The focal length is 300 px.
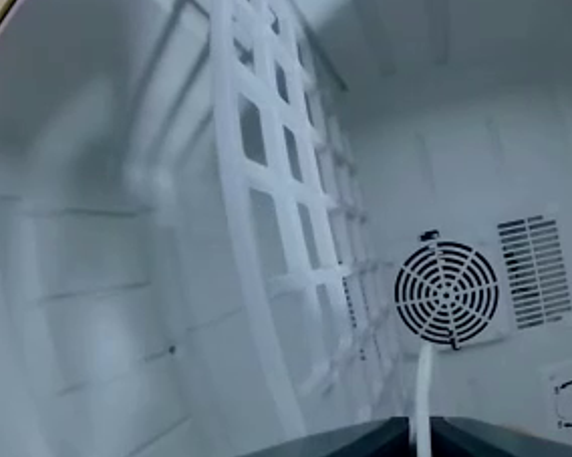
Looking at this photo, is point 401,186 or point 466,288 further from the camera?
point 401,186

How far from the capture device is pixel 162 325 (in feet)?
0.919

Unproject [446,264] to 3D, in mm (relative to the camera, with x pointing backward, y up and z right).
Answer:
(-194, -25, 112)

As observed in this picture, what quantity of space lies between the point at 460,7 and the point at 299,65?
3.77 inches

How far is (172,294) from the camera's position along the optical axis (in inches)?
11.65

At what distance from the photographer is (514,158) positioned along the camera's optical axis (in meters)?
0.181

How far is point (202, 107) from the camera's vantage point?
0.232m

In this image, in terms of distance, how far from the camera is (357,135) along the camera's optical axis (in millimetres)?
239

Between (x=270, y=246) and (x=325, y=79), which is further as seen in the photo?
(x=270, y=246)

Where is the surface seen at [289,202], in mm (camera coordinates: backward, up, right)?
(-112, 9, 1)

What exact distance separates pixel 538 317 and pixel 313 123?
0.208 m

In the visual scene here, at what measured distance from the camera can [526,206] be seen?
0.175 metres

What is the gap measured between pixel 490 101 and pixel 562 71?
0.065 m

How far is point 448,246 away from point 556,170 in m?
0.106

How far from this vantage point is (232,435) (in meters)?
0.271

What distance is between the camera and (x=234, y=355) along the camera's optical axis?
0.273 meters

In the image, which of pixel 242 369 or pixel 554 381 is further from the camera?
pixel 242 369
